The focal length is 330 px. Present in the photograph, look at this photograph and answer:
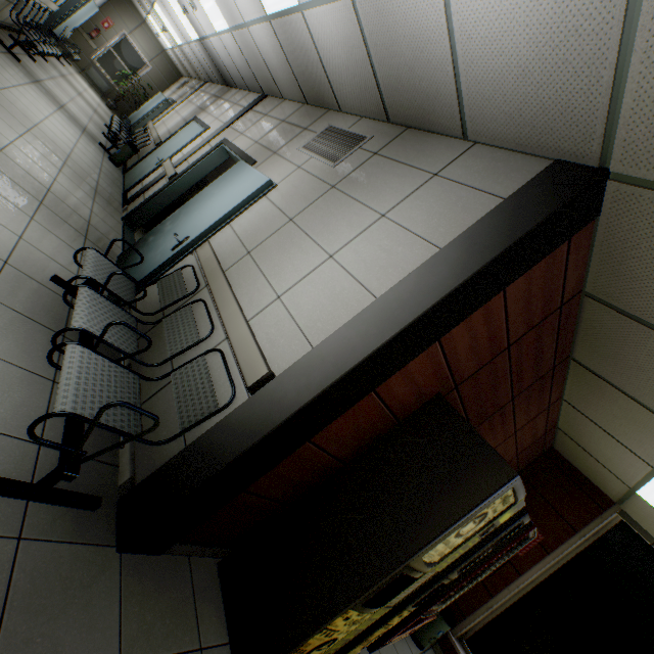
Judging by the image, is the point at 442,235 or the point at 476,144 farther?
the point at 476,144

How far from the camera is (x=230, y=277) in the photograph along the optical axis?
113 inches

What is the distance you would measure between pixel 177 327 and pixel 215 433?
1.02 metres

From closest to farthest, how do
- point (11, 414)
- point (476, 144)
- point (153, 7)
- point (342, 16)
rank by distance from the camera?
1. point (11, 414)
2. point (476, 144)
3. point (342, 16)
4. point (153, 7)

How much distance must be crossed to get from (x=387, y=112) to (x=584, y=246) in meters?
2.10

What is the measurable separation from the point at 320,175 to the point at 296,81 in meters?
2.14

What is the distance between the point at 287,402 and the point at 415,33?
2546 mm

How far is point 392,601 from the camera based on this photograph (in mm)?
2197

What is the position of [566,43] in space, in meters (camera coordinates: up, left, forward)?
(1.31, -1.10, 1.51)

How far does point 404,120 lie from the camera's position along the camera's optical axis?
293 cm

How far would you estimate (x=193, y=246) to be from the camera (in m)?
3.17

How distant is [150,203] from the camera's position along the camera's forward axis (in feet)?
17.7

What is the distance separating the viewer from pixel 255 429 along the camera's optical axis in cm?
178

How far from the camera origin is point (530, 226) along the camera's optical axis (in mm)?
1737

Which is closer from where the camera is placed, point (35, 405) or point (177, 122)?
point (35, 405)

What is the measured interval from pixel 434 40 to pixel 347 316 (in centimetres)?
187

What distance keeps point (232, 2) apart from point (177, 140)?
3.37 metres

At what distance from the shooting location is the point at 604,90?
1.50m

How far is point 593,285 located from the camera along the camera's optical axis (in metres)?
2.33

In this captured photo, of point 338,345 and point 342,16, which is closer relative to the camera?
point 338,345

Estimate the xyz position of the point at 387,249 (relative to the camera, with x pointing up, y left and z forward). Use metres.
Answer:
(0.51, -0.40, 2.17)

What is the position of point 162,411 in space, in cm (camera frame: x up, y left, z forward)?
(-58, 113, 226)

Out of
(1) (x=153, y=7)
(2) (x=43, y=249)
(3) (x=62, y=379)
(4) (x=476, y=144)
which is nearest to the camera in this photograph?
(3) (x=62, y=379)
